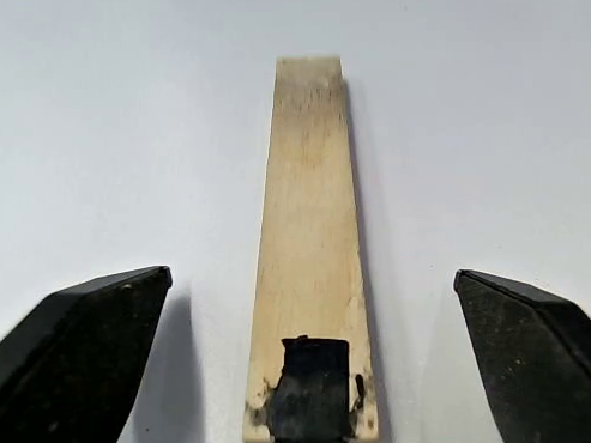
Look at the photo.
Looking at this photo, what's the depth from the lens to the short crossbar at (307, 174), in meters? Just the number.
0.121
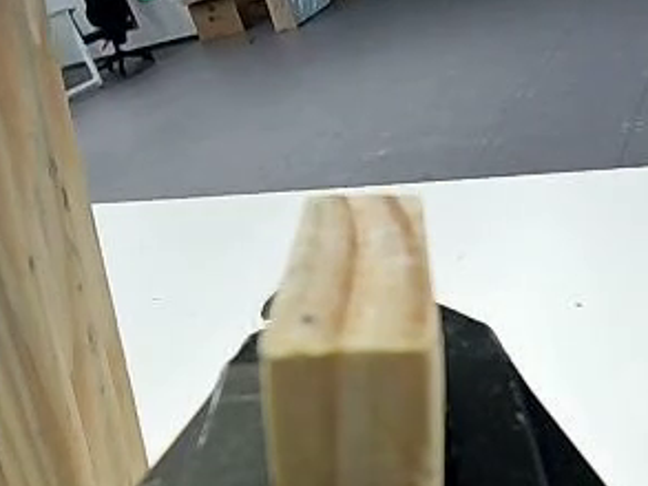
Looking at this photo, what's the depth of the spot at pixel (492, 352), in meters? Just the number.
0.078
